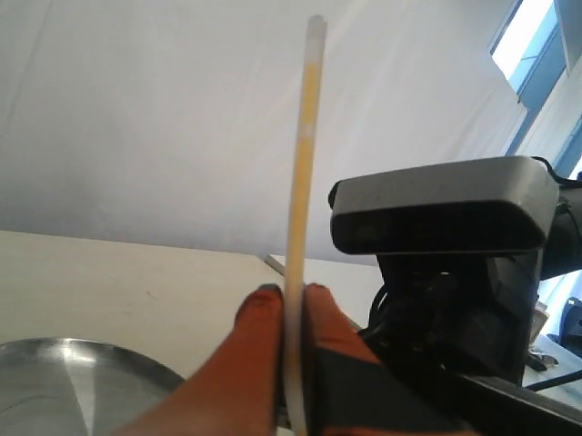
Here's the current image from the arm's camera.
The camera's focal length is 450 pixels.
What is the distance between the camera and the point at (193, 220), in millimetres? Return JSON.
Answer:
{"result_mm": 1103}
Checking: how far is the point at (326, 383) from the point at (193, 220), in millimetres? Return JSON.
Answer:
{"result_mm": 1059}
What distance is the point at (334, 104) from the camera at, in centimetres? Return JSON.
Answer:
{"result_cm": 129.1}
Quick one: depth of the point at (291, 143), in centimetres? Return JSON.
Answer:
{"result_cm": 123.2}
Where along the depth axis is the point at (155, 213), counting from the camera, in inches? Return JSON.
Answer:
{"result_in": 40.3}
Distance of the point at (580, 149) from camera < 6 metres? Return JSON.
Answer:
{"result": true}
